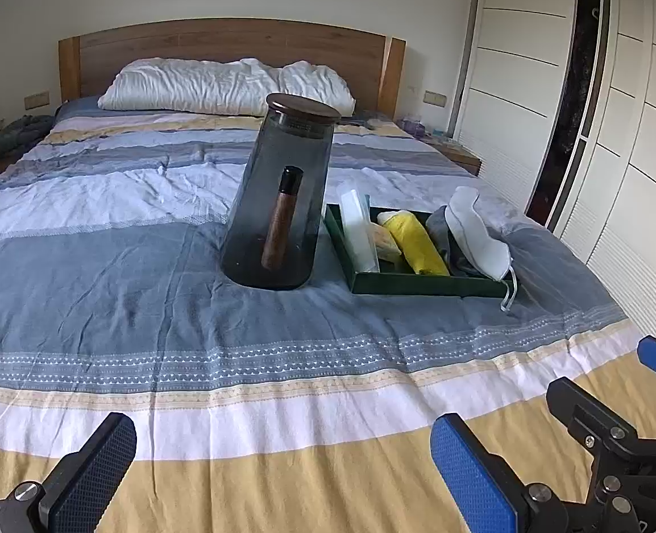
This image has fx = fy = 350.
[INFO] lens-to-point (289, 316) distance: 41.6cm.
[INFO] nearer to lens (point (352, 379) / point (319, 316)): Point (352, 379).
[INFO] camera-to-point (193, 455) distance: 25.4cm.
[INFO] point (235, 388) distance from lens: 31.7cm.
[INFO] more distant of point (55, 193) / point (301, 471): Point (55, 193).
